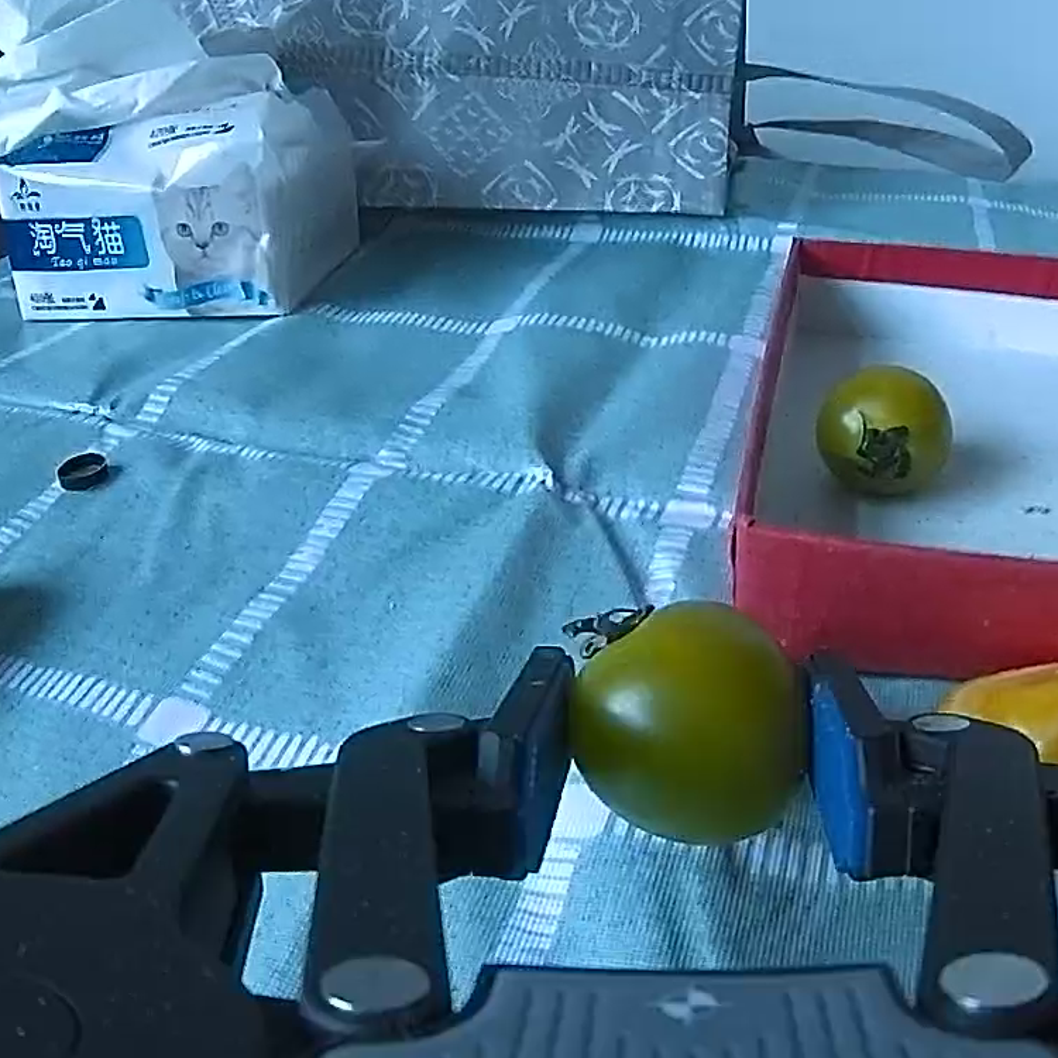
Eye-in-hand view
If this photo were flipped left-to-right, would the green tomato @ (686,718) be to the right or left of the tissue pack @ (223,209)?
left

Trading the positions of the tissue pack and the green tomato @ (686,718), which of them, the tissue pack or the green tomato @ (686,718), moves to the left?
the green tomato

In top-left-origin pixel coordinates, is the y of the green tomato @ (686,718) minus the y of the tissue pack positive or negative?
positive

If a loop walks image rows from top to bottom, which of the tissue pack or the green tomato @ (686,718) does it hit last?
the green tomato

